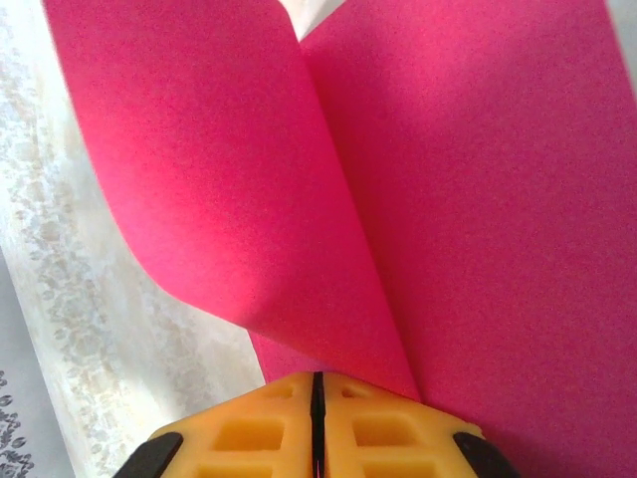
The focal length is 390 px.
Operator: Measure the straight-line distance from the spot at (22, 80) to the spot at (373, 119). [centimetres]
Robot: Estimated: 25.2 centimetres.
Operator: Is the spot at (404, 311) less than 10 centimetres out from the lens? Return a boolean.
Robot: True
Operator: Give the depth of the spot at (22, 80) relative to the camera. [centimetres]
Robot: Looks like 22.5 centimetres.
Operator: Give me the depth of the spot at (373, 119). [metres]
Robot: Around 0.066 metres.
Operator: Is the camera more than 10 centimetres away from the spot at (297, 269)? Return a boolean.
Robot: False
